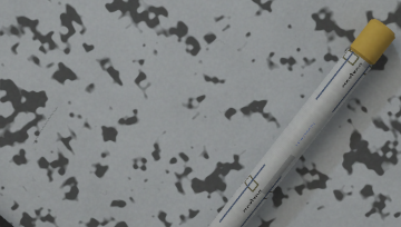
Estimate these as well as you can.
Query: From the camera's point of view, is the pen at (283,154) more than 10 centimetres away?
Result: yes
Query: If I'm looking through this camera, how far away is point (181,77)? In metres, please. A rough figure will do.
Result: about 0.20 metres
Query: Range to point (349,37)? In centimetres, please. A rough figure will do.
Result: about 19 centimetres
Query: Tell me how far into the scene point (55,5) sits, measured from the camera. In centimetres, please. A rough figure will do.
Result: about 20 centimetres
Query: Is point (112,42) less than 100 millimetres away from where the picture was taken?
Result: no
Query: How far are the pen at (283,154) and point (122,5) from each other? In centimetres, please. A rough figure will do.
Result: about 8 centimetres
